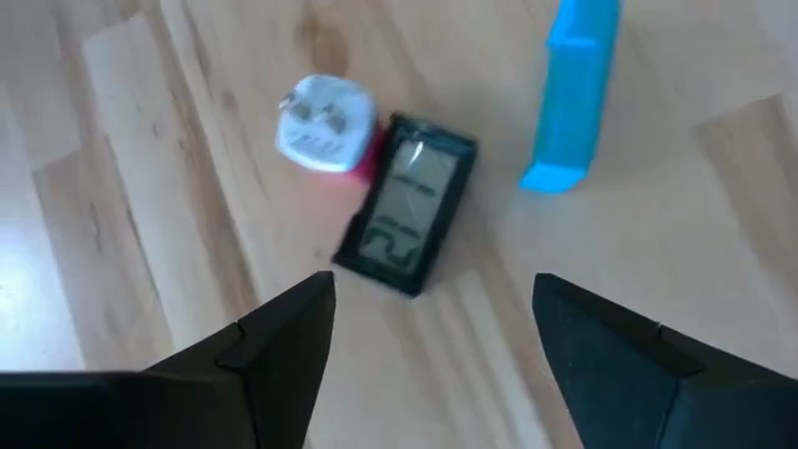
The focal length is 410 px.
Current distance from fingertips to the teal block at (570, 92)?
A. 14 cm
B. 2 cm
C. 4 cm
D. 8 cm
D
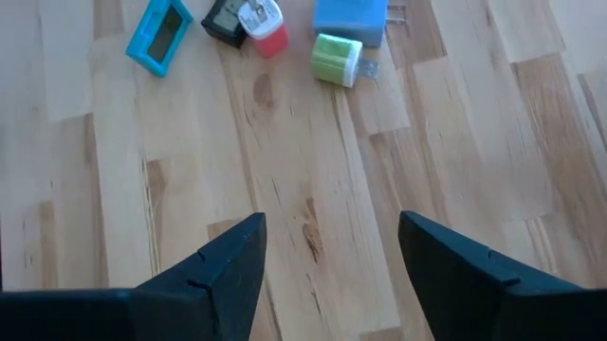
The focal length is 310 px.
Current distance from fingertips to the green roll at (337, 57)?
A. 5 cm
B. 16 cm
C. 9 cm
B
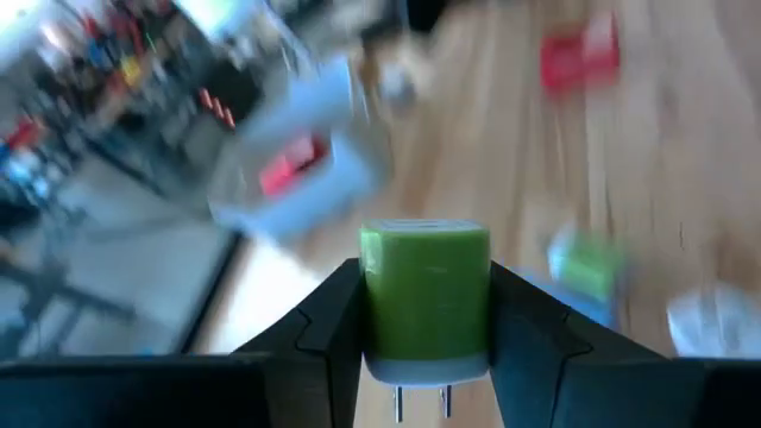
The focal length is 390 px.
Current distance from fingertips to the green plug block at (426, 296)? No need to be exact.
3 cm
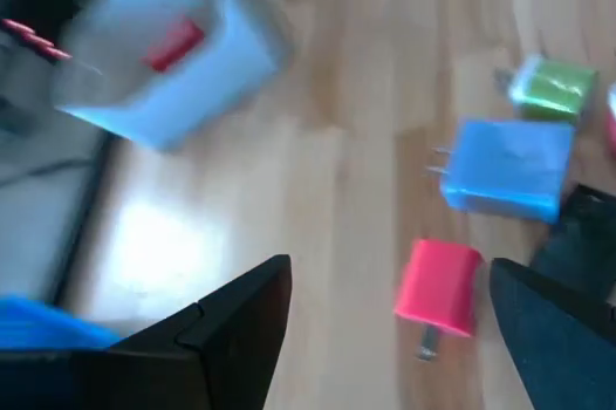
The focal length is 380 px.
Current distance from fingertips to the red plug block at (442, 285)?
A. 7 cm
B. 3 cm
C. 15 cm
A
